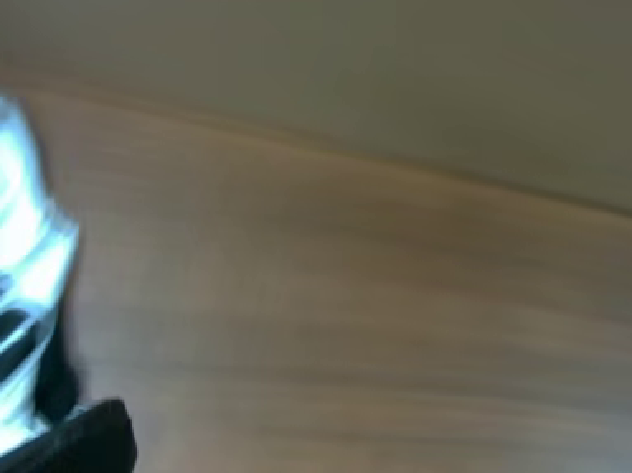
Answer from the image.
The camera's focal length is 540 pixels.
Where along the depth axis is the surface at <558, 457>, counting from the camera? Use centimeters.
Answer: Around 43.2 centimeters.
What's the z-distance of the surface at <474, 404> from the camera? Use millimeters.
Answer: Around 445 millimeters.
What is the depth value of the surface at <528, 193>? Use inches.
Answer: Around 22.1 inches.
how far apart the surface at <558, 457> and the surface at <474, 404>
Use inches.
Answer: Around 3.4 inches.
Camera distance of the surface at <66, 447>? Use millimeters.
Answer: Around 83 millimeters.
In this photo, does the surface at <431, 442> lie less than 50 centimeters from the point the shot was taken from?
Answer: Yes.
